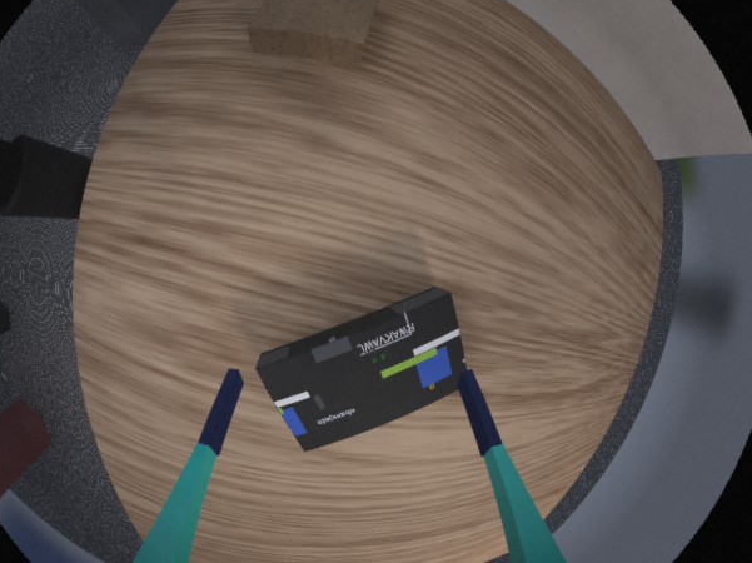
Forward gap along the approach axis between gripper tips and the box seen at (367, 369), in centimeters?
approximately 3.6cm
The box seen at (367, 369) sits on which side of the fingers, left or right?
right
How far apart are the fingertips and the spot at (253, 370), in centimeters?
approximately 9.6cm
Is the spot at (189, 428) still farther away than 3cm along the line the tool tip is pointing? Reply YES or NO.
NO
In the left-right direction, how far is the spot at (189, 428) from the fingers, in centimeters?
13.9cm left
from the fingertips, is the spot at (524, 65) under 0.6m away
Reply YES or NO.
YES
